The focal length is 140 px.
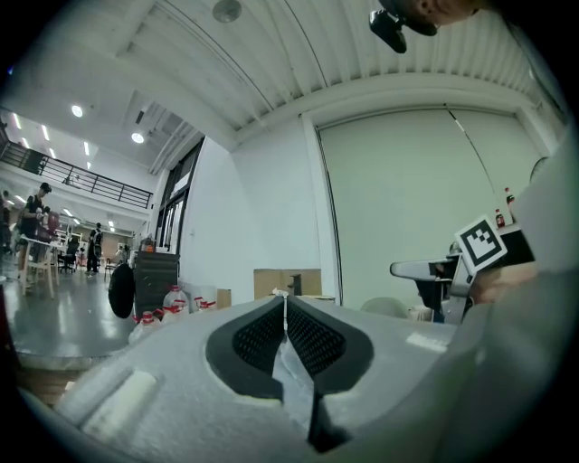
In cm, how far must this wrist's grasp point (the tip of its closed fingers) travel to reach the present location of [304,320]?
3.0

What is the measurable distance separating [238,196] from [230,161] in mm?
724

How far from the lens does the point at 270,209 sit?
129.1cm

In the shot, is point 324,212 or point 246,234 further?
point 246,234

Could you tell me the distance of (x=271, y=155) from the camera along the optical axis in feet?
4.718

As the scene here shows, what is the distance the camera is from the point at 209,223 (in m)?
1.734

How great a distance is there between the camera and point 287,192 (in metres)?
1.242

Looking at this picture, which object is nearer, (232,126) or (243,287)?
(243,287)

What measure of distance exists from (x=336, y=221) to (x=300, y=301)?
1165 millimetres

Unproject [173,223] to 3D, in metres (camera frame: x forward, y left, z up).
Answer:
(3.300, 3.356, 0.191)

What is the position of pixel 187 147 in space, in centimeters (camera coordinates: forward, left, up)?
(375.5, 355.8, 292.9)

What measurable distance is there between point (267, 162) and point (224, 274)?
1356 mm

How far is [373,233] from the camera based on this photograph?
1.015m

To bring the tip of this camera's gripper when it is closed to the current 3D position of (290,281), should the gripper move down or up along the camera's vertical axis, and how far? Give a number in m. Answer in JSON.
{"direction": "down", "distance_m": 0.344}

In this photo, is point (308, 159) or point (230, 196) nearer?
point (308, 159)

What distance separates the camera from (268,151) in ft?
4.850

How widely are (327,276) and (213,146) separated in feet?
9.758

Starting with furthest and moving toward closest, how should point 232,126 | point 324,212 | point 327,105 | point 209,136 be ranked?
1. point 232,126
2. point 209,136
3. point 327,105
4. point 324,212

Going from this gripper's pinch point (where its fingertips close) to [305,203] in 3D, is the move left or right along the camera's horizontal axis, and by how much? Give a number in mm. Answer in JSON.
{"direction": "right", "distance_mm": 136}

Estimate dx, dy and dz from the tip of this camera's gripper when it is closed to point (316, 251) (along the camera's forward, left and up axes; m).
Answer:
(0.904, -0.203, -0.110)

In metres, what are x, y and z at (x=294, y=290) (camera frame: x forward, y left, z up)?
(0.914, -0.043, -0.426)

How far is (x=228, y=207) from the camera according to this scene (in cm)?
159.3

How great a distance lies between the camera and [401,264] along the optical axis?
19.0cm

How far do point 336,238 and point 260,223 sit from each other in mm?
729

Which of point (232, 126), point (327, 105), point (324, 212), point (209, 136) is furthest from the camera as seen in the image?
point (232, 126)

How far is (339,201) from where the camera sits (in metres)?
1.190

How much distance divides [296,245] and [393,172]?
1.101m
